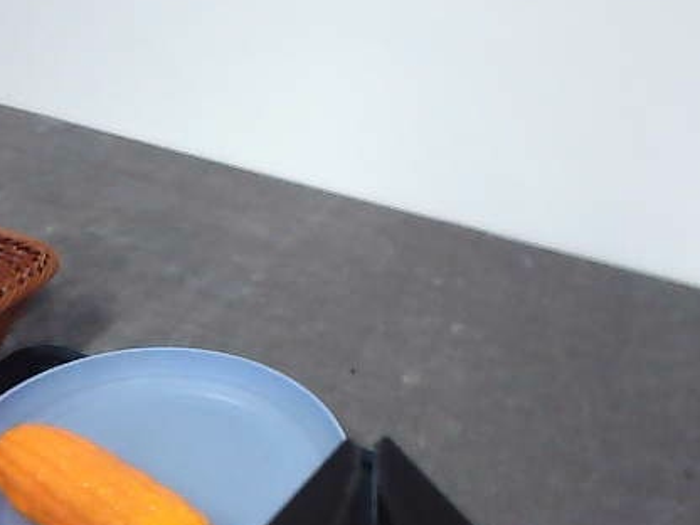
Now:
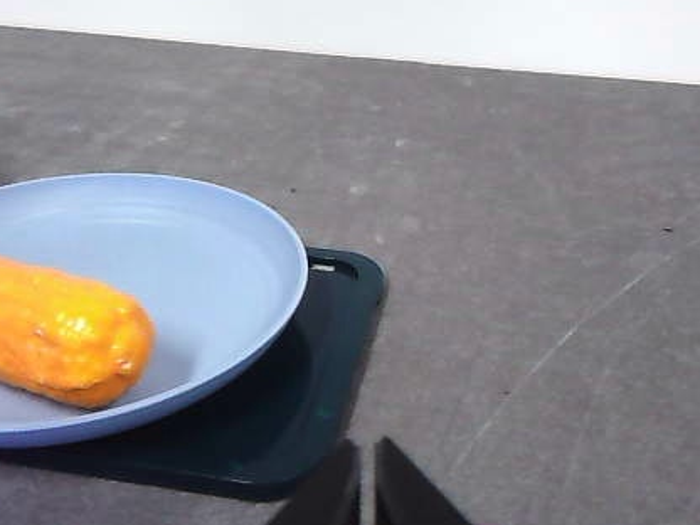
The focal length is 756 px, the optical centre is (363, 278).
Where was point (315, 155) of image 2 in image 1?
[377, 332]
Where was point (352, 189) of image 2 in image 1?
[405, 378]
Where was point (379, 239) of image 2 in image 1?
[421, 443]
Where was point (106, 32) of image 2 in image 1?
[209, 157]
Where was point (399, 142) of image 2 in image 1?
[455, 327]
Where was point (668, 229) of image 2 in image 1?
[689, 474]
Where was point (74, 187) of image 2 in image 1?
[166, 359]
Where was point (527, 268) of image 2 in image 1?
[551, 499]
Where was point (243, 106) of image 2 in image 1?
[319, 264]
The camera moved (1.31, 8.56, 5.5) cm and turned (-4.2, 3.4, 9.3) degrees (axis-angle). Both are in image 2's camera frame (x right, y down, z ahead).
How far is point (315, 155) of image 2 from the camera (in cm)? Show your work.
Match in image 1: (377, 332)
Lens distortion: small
Corrected for the turn = (377, 332) rotated by (4.2, -3.4, -9.3) degrees = (336, 277)
Parallax in y = 277 - 155 = 122 px
Pixels from centre = 277 - 278 = -1 px
Depth = (focal length * move down - pixels from centre * move ahead) / parallax = (756 * 8.56 - (-1) * 5.5) / 122 = (6471.36 - (-5.5)) / 122 = 6476.86 / 122 = 53.1 cm
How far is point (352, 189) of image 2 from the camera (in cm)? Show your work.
Match in image 1: (405, 378)
Lens distortion: small
Corrected for the turn = (405, 378) rotated by (4.2, -3.4, -9.3) degrees = (371, 318)
Parallax in y = 318 - 189 = 129 px
Pixels from centre = 318 - 278 = 40 px
Depth = (focal length * move down - pixels from centre * move ahead) / parallax = (756 * 8.56 - 40 * 5.5) / 129 = (6471.36 - 220) / 129 = 6251.36 / 129 = 48.5 cm
